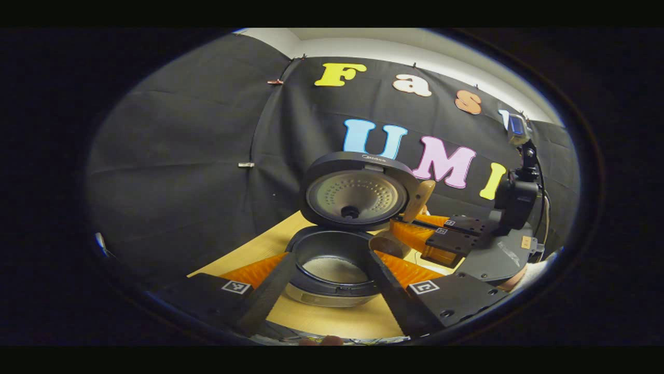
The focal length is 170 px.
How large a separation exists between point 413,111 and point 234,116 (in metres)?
0.945

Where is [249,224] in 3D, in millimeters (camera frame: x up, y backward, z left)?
(-301, -1044, 594)

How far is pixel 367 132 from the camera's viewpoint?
0.790m

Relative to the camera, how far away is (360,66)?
0.683m

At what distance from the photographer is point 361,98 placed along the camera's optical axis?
746 millimetres

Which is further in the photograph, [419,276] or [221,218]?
[221,218]

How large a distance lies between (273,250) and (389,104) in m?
0.886

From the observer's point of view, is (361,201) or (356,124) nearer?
(361,201)

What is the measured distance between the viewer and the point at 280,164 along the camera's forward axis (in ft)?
3.054

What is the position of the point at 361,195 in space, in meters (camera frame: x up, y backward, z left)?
(-0.020, -0.352, -0.063)

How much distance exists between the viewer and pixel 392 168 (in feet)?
0.836

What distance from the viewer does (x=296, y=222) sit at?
0.626 m

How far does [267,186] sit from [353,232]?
0.732 m

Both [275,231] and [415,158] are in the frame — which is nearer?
[275,231]

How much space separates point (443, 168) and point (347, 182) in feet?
2.391

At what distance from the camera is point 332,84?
744mm

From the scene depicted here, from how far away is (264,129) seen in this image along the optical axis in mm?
854
